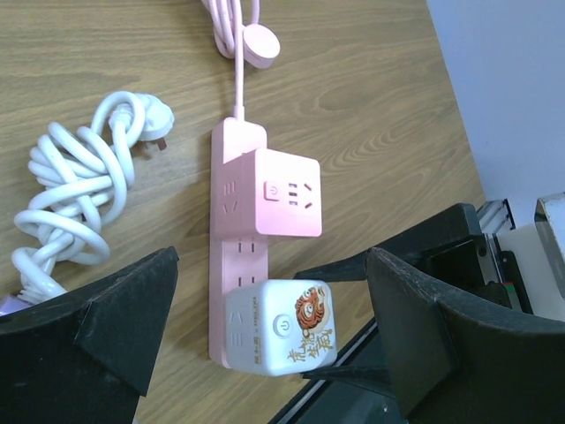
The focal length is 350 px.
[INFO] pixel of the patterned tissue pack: Can't see any patterned tissue pack
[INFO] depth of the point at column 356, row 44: 46.1 cm
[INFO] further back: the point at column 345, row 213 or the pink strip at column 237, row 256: The point at column 345, row 213
